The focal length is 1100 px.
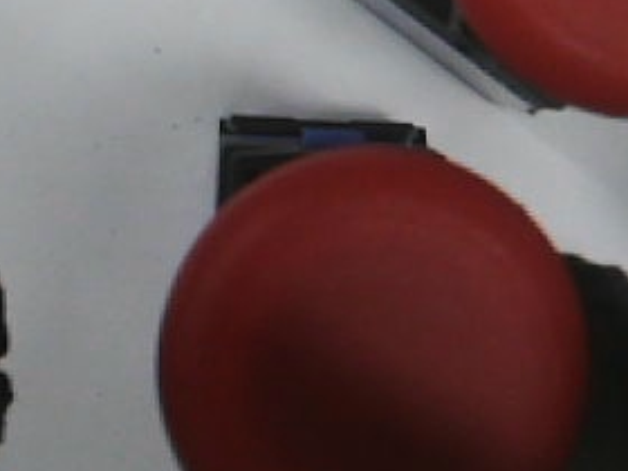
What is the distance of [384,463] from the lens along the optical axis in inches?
3.94

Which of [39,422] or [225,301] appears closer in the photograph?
[225,301]

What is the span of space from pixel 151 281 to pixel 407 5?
6.2 cm

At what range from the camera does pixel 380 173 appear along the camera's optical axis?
0.10 metres

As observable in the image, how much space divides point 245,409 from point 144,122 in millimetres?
80

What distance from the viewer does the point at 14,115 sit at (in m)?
0.17

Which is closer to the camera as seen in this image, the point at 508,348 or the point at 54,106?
the point at 508,348

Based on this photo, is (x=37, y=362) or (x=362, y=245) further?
(x=37, y=362)

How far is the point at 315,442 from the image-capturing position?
100 millimetres

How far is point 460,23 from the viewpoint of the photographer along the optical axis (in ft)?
0.43

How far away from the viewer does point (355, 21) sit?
0.558 ft

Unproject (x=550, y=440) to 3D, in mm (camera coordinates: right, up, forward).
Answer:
(21, -18, 102)

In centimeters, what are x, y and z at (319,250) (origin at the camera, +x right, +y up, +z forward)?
(0.0, -0.1, 9.7)

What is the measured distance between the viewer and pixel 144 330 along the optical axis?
0.17 meters

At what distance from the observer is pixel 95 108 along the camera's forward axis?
0.17 metres

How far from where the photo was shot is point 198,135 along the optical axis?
17.0 cm

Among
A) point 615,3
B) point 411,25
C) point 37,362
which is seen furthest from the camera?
point 37,362

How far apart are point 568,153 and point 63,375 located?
0.09 meters

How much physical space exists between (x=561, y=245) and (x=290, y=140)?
0.05m

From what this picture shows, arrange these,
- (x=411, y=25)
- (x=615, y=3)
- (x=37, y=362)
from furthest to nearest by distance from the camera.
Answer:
(x=37, y=362)
(x=411, y=25)
(x=615, y=3)

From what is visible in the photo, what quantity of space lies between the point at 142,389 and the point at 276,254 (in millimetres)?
84

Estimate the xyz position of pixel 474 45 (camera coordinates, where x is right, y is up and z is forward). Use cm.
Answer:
(2.1, 2.4, 14.1)

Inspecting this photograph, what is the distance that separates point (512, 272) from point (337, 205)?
0.02 metres
